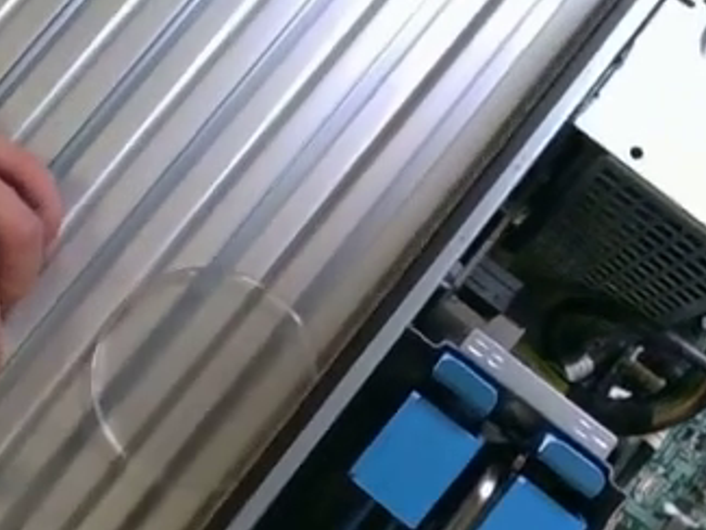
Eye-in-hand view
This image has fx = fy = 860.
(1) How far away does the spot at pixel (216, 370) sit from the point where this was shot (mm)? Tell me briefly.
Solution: Around 367 mm.
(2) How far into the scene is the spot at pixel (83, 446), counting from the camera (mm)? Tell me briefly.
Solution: Looks like 358 mm.
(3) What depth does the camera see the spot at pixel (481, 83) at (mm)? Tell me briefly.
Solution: Depth: 399 mm.
